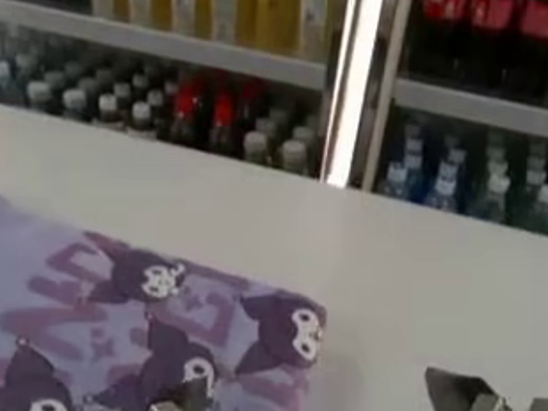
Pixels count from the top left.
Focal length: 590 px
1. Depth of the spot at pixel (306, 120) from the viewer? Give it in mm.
I'd say 1162 mm.
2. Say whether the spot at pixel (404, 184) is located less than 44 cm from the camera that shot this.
no
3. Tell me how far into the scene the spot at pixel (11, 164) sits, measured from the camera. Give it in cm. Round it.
Roughly 43 cm from the viewpoint.
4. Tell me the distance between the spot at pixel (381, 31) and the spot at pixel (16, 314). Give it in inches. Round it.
I'd say 28 in.
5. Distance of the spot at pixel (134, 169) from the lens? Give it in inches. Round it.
Roughly 17 in.
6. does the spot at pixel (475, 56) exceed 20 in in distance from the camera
yes
